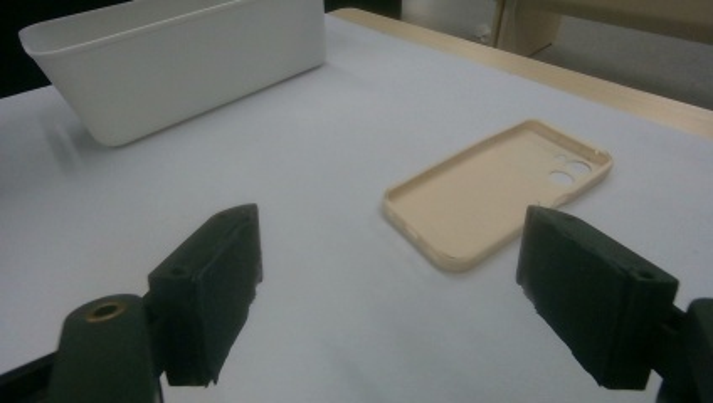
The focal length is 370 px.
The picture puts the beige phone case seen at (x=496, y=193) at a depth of 26.7 centimetres.
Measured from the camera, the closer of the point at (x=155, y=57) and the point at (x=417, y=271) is the point at (x=417, y=271).
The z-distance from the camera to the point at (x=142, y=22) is 41.0 centimetres.
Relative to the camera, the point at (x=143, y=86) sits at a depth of 32.6 centimetres.
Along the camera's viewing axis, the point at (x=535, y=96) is 36.4 centimetres out.
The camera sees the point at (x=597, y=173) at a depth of 26.5 centimetres.
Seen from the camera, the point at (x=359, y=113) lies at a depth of 36.1 centimetres.
